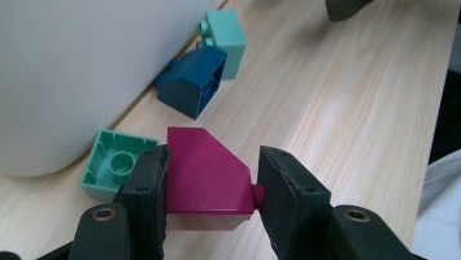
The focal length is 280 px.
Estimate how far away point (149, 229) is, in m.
0.075
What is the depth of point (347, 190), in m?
0.166
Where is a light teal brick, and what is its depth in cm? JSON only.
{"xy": [230, 43], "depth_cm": 16.7}
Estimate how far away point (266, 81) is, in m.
0.198
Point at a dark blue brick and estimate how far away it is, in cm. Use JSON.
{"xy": [195, 78], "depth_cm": 15.3}
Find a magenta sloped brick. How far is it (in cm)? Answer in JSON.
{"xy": [205, 176], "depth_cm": 9.9}
